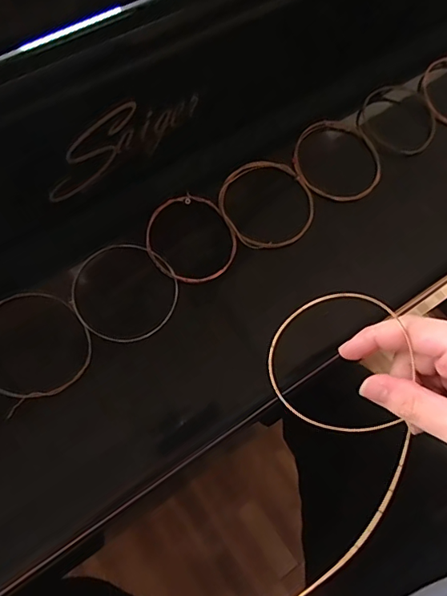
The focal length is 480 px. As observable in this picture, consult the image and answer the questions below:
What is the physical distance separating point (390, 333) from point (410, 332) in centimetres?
1.0

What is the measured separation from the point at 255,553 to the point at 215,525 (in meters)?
0.10

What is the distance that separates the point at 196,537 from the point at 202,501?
0.07 m

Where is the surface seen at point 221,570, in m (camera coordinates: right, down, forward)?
(-0.004, 0.533, 0.930)

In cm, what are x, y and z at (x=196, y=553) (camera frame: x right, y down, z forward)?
(-5.3, 50.7, 94.3)

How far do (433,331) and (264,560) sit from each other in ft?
2.77

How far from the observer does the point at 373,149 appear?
390 millimetres

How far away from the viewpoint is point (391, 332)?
26.1 centimetres

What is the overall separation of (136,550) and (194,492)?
162 mm

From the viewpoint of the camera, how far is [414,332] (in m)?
0.26

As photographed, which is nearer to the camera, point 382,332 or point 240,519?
point 382,332

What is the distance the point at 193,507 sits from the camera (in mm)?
961

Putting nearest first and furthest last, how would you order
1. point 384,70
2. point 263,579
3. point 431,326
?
point 431,326 < point 384,70 < point 263,579

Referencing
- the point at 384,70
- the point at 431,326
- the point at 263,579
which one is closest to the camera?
the point at 431,326

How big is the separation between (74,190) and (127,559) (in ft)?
2.85

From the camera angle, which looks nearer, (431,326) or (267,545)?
(431,326)

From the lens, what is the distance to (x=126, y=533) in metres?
0.96

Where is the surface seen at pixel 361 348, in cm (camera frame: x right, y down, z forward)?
(7.9, 2.9, 27.2)

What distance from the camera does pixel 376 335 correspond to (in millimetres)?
266

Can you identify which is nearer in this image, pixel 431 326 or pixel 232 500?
pixel 431 326

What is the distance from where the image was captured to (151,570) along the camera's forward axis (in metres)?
0.95

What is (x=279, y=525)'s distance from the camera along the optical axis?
0.95m

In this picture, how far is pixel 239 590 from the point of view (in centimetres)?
91.5
